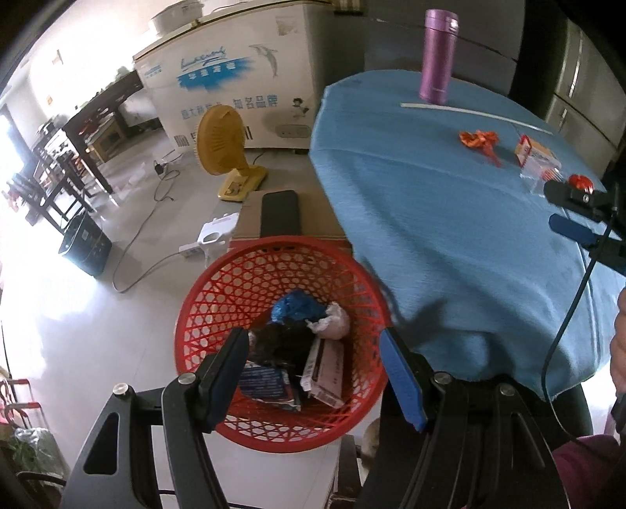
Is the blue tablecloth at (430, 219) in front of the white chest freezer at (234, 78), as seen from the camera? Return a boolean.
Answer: True
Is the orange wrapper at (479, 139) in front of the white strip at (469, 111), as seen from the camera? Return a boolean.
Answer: True
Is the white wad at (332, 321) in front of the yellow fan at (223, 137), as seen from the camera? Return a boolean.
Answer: True
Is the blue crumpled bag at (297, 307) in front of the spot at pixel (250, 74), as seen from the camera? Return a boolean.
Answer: True
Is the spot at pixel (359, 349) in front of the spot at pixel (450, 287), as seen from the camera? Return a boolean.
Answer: False
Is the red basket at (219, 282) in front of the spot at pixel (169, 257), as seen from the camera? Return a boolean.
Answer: True
